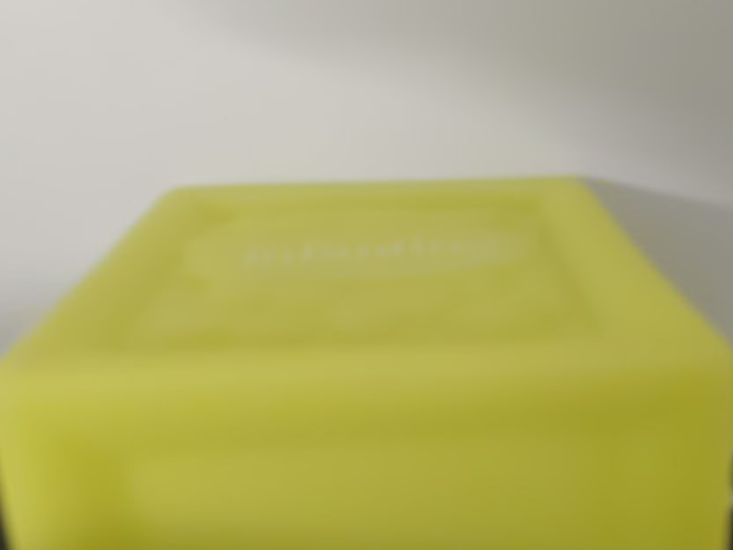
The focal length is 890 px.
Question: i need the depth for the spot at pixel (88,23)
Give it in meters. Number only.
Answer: 0.109

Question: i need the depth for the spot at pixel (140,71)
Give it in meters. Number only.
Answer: 0.111

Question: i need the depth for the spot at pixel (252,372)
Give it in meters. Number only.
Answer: 0.067

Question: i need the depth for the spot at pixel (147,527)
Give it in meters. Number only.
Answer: 0.070

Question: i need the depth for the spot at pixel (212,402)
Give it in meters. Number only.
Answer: 0.067

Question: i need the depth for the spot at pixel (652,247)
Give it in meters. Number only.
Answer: 0.115

